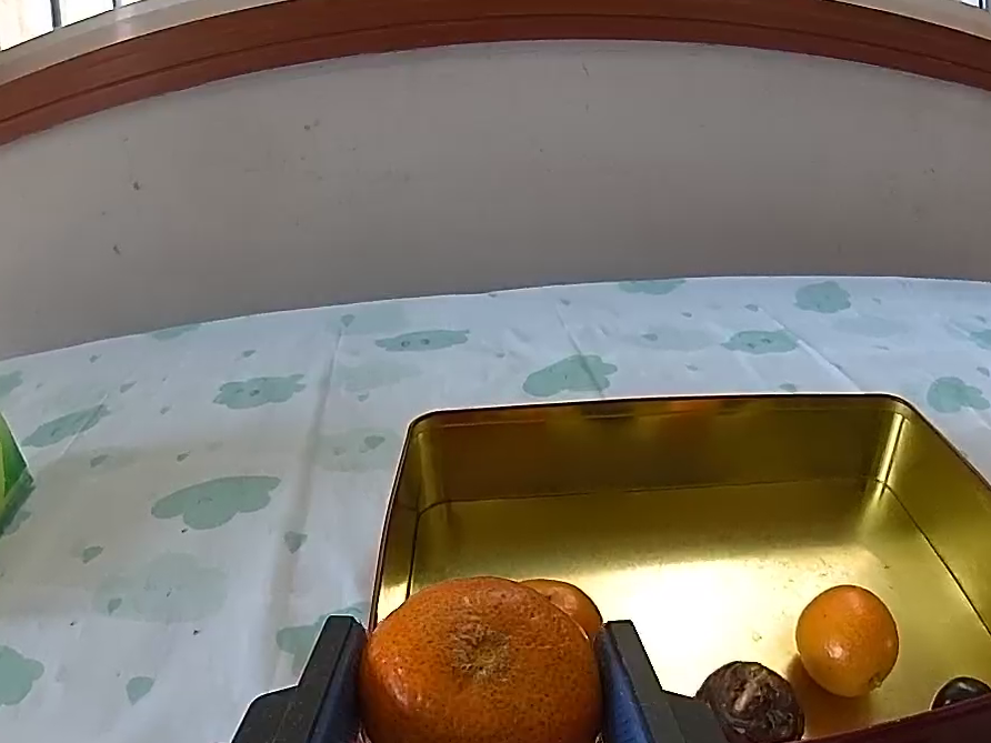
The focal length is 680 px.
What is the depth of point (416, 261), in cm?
67.3
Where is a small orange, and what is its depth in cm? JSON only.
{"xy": [847, 636], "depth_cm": 19.8}
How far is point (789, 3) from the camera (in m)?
0.534
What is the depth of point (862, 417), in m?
0.292
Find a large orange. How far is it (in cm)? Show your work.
Position in the image: (482, 696)
Edge pixels: (360, 713), (598, 682)
Size in pixels = √((598 - 360)² + (713 - 682)²) = 240 px
Real size ≈ 3.8 cm
Distance = focal length · real size / size in pixels = 680 · 3.8 / 240 = 10.8 cm
